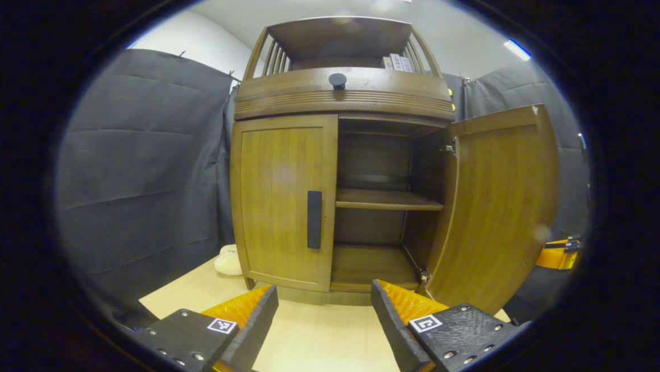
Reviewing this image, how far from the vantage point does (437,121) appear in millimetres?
368

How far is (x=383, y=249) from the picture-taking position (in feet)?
2.417

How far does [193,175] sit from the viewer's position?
1.016m

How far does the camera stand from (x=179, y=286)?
1.337ft

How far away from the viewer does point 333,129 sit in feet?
1.309

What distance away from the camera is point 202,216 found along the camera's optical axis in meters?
1.059

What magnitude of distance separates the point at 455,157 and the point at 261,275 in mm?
653

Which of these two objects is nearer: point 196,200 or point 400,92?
point 400,92

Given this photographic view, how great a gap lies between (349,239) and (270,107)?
27.60 inches

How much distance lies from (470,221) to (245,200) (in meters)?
0.544

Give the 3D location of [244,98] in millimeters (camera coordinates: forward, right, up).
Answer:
(420, -238, 290)

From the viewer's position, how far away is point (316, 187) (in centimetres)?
41.7

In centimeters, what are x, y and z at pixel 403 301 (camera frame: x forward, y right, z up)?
(10.2, 5.8, -9.8)

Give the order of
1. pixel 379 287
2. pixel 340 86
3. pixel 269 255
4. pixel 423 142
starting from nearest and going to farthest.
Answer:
pixel 379 287 < pixel 340 86 < pixel 269 255 < pixel 423 142

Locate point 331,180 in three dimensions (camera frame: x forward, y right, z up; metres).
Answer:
(0.410, 0.004, 0.015)

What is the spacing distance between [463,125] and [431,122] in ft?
0.307

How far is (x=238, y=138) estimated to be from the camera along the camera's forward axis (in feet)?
1.386

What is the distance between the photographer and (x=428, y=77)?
13.29 inches

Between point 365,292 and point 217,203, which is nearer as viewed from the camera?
point 365,292

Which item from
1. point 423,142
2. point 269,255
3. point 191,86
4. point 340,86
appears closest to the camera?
point 340,86

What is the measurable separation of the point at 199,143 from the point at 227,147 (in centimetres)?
24.7

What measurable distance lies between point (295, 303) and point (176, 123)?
1377 millimetres

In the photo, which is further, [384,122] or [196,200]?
[196,200]
